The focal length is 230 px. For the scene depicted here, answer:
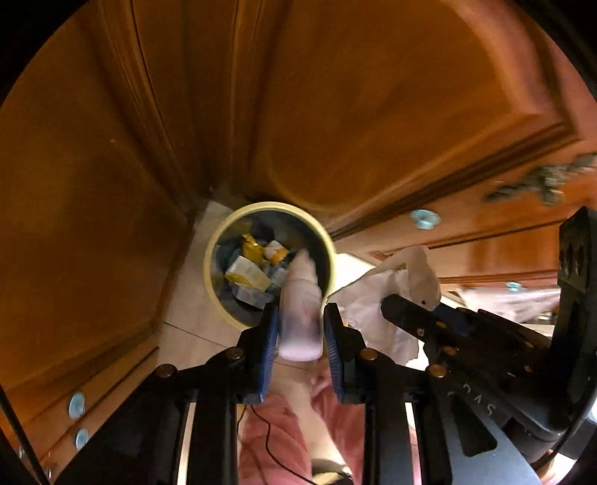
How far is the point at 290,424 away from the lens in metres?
0.42

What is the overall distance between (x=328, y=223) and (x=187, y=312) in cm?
40.4

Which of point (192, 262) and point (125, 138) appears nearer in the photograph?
point (125, 138)

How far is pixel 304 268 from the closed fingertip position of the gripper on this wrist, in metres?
0.03

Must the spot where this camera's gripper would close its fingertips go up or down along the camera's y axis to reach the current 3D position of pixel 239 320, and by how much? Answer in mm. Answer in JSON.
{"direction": "down", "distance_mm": 79}

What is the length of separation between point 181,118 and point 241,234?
12.28 inches

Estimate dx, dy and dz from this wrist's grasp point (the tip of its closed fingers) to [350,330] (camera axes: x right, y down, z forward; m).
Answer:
(0.023, 0.000, -0.034)

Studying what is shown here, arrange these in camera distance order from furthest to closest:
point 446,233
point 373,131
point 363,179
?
point 446,233 → point 363,179 → point 373,131

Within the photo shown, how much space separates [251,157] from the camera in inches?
12.33

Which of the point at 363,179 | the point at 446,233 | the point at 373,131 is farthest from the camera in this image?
the point at 446,233

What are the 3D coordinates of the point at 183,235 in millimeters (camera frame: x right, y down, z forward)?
(-244, -38, 449)

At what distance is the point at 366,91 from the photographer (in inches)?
5.69

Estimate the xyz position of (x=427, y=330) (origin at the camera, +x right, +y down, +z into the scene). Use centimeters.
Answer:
(7.2, 4.3, 10.9)

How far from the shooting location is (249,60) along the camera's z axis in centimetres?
14.4

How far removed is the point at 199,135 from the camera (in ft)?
0.93

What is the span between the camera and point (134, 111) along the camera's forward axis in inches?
4.93

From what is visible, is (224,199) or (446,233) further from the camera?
(224,199)

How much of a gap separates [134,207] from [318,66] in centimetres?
22.9

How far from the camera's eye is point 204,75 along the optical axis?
0.548 feet

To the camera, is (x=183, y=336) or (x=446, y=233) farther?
(x=183, y=336)

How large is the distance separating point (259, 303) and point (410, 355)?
0.44m

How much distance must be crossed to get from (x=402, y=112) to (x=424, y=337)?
0.550 ft

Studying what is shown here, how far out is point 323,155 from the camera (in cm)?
25.3

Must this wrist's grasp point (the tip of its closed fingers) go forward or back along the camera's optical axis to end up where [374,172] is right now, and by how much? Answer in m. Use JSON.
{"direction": "forward", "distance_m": 0.114}

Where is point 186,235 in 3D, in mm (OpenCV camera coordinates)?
(-249, -38, 475)

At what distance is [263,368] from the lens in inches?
2.89

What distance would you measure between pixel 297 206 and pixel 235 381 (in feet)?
1.28
